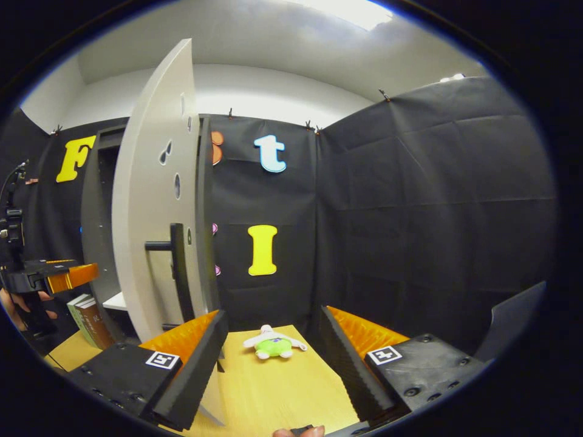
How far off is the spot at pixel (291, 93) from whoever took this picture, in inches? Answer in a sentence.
The spot at pixel (291, 93) sits 53.2 in from the camera.
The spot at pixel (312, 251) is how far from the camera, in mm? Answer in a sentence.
The spot at pixel (312, 251) sits 1267 mm from the camera.
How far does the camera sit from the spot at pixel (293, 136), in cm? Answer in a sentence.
Looking through the camera, the spot at pixel (293, 136) is about 129.5 cm away.
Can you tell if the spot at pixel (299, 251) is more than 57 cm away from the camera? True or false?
true
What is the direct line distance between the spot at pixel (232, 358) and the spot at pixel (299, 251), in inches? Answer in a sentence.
The real-world distance between the spot at pixel (232, 358) and the spot at pixel (299, 251) is approximately 32.2 in.
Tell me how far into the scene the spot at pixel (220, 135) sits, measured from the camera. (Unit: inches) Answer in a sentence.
Measured from the camera, the spot at pixel (220, 135) is 41.5 in away.
